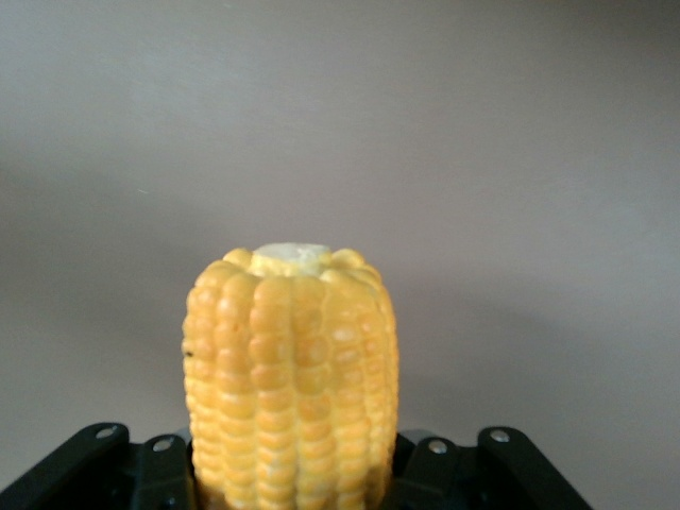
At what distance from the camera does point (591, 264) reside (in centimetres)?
29.3

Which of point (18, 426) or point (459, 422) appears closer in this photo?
point (459, 422)

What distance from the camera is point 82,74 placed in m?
0.300

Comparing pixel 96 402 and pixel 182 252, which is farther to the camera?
pixel 96 402

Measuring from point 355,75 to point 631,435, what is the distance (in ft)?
1.110

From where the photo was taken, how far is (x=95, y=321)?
331 millimetres

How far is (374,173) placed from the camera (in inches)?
11.61

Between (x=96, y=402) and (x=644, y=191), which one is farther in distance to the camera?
(x=96, y=402)

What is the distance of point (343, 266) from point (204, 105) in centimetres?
23.6

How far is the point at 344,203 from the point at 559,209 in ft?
0.500

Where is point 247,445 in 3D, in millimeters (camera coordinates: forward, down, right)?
(99, 46, -23)

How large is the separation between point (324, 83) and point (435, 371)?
227 mm

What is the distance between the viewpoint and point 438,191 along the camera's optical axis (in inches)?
11.55

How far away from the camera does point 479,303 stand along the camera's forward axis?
0.304m

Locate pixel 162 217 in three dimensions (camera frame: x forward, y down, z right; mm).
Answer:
(313, -30, -138)

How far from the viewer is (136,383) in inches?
13.26

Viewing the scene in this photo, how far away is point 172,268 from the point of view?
0.319 m
